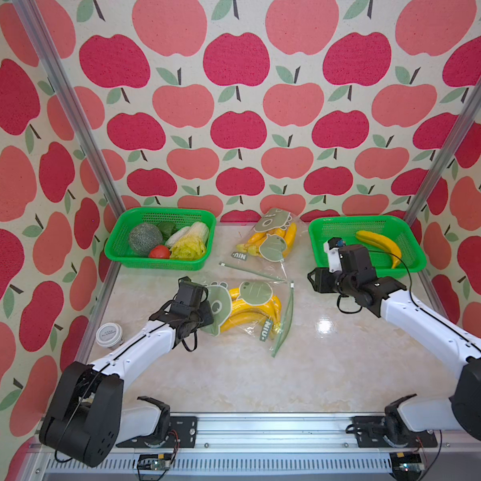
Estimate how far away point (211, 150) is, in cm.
102.7
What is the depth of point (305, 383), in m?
0.84
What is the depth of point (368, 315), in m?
0.97
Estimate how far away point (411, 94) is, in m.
0.89
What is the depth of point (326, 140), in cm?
100.1
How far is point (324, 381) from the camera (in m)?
0.84
